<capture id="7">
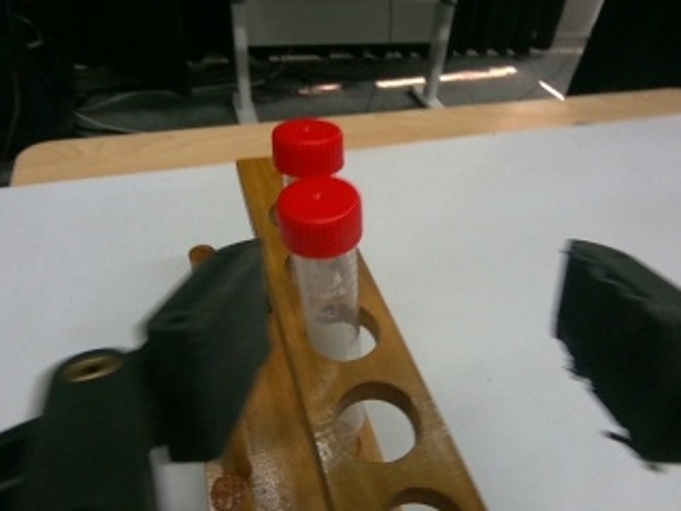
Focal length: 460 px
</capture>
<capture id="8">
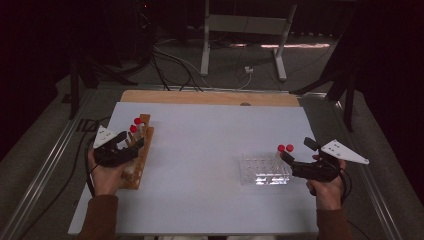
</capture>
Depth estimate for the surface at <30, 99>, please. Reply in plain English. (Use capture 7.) It's about 1204 mm away.
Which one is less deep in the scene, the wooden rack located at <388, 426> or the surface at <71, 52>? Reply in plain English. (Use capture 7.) It's the wooden rack located at <388, 426>.
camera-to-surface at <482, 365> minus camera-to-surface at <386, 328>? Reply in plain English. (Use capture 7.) It's 93 mm farther away.
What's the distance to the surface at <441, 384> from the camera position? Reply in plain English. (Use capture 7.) Depth: 227 mm.
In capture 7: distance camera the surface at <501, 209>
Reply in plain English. The camera is 339 mm from the surface at <501, 209>.
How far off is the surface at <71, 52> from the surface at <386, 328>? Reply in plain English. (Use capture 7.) Best guess: 2044 mm.
